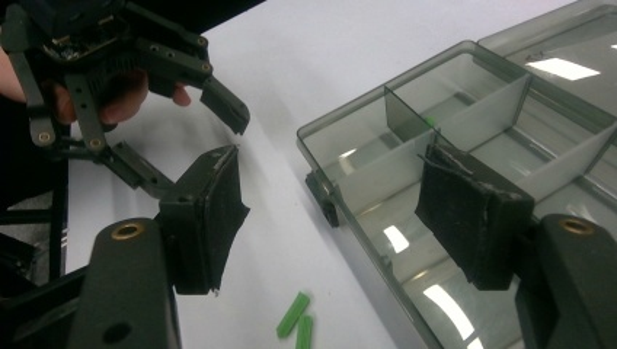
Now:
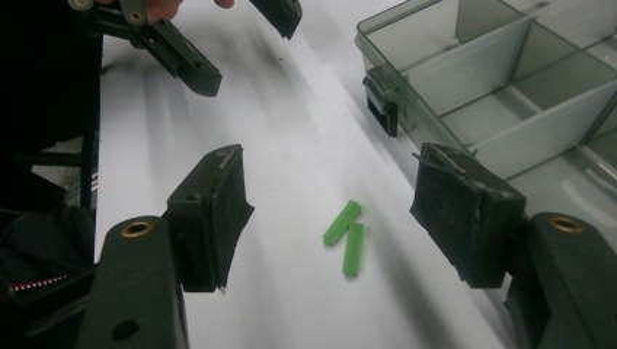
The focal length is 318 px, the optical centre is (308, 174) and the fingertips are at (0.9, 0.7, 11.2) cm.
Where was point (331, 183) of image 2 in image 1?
[283, 274]
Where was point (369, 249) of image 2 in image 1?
[317, 339]
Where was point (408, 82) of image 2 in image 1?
[338, 190]
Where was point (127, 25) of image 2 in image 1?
[88, 150]
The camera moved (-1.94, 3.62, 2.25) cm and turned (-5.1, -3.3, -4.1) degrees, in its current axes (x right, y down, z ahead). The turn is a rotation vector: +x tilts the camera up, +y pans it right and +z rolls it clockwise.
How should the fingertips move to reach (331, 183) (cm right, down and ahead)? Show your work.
Same point in image 1: (283, 274)
Lens distortion: small
Corrected for the turn = (283, 274) rotated by (5.1, 3.3, 4.1) degrees = (296, 242)
Parallax in y = 242 - 183 = 59 px
Pixels from centre = 242 - 174 = 68 px
Depth = (focal length × move down - pixels from centre × move ahead) / parallax = (318 × 3.62 - 68 × 2.25) / 59 = (1151.16 - 153) / 59 = 998.16 / 59 = 16.9 cm
Right of the camera = (x - centre x) × depth / focal length = (331 - 308) × 16.9 / 318 = 1.2 cm
Down from the camera = (y - centre y) × depth / focal length = (183 - 174) × 16.9 / 318 = 0.5 cm
Offset = (right, down, depth) - fingertips = (1.2, 0.5, 16.9) - (0.9, 0.7, 11.2) = (0.3, -0.2, 5.7) cm
Between the fingers? no
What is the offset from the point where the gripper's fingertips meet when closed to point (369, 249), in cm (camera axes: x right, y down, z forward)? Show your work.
Same point in image 1: (317, 339)
Lens distortion: small
Corrected for the turn = (317, 339) rotated by (5.1, 3.3, 4.1) degrees = (324, 306)
Parallax in y = 306 - 249 = 57 px
Pixels from centre = 306 - 174 = 132 px
Depth = (focal length × move down - pixels from centre × move ahead) / parallax = (318 × 3.62 - 132 × 2.25) / 57 = (1151.16 - 297) / 57 = 854.16 / 57 = 15.0 cm
Right of the camera = (x - centre x) × depth / focal length = (369 - 308) × 15.0 / 318 = 2.9 cm
Down from the camera = (y - centre y) × depth / focal length = (249 - 174) × 15.0 / 318 = 3.5 cm
Offset = (right, down, depth) - fingertips = (2.9, 3.5, 15.0) - (0.9, 0.7, 11.2) = (2.0, 2.8, 3.8) cm
Between the fingers? no
